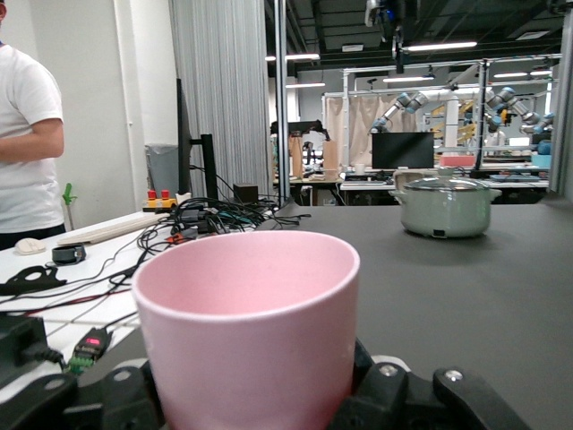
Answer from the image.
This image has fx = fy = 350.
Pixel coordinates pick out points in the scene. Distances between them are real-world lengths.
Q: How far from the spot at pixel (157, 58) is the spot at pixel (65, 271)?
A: 7.2 ft
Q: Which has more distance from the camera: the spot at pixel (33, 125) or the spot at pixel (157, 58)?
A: the spot at pixel (157, 58)
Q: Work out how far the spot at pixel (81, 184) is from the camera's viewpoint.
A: 8.2 ft
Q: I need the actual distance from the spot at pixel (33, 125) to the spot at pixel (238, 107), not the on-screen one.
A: 5.8 ft
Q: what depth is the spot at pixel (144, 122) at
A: 7.8 ft
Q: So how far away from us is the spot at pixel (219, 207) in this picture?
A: 4.0 ft
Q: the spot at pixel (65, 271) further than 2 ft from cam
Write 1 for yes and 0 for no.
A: 1
